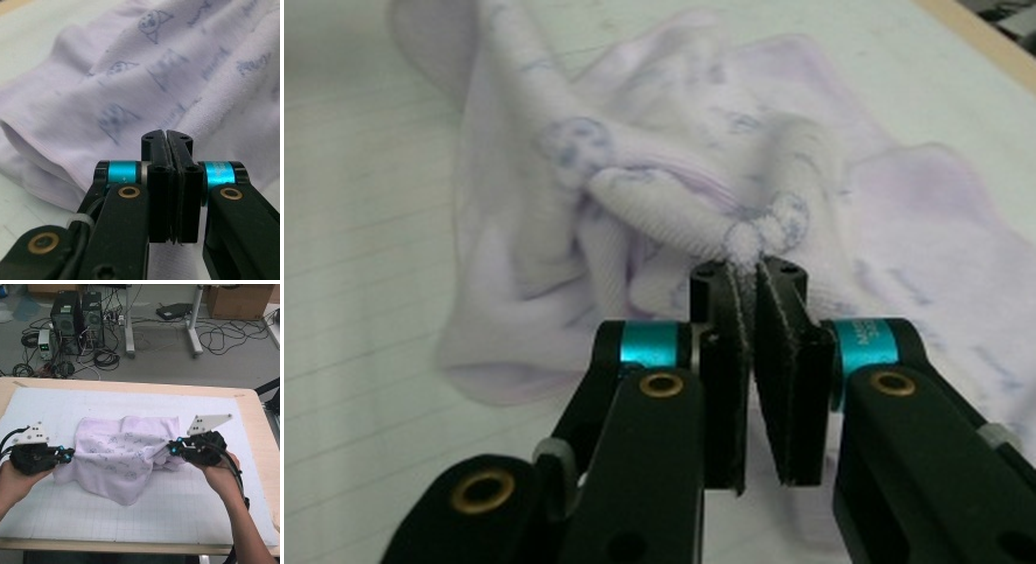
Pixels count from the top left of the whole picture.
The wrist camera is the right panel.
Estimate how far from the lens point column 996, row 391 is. Close to 229mm.
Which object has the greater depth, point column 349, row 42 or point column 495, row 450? The more distant is point column 349, row 42.
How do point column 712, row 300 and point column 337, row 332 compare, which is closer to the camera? Point column 712, row 300 sits closer.
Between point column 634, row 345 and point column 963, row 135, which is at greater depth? Point column 963, row 135 lies farther out.
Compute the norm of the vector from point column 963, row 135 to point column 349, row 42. About 431mm, straight-line.
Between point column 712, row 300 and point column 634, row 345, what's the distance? They're about 18mm apart.
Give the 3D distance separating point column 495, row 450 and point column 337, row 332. Straight line: 97mm.
